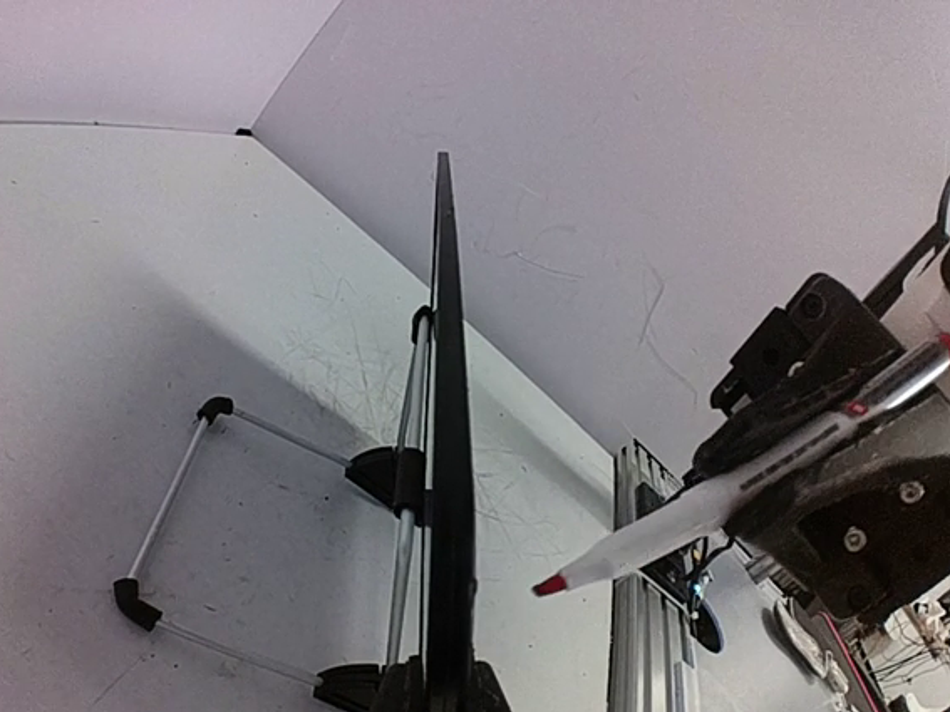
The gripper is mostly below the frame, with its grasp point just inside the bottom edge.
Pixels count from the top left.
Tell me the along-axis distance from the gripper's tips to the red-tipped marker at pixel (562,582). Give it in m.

0.012 meters.

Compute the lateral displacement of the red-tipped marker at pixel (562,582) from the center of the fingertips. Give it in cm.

Right 2.1 centimeters.

